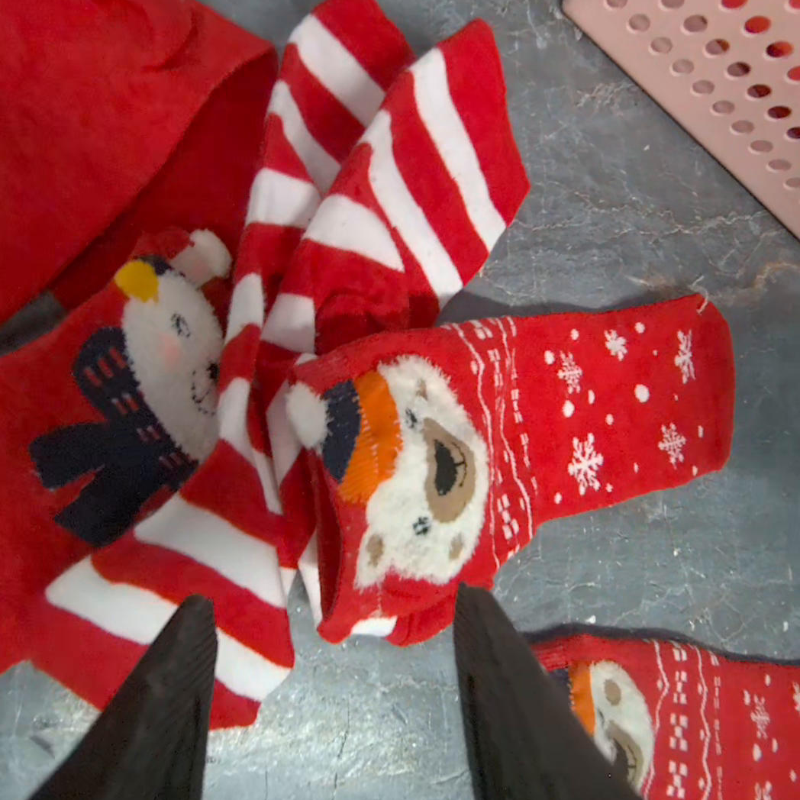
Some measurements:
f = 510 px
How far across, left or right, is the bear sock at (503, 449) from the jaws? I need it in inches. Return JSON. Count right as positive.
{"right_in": 2.6}
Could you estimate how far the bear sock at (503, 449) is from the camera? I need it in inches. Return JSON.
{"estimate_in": 7.6}
